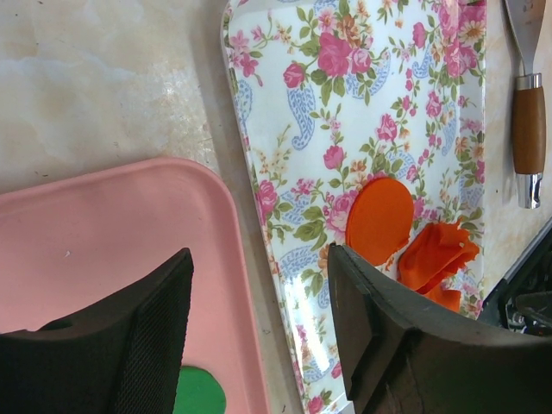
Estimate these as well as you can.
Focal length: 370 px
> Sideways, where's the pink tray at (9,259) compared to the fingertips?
Left 10 centimeters.
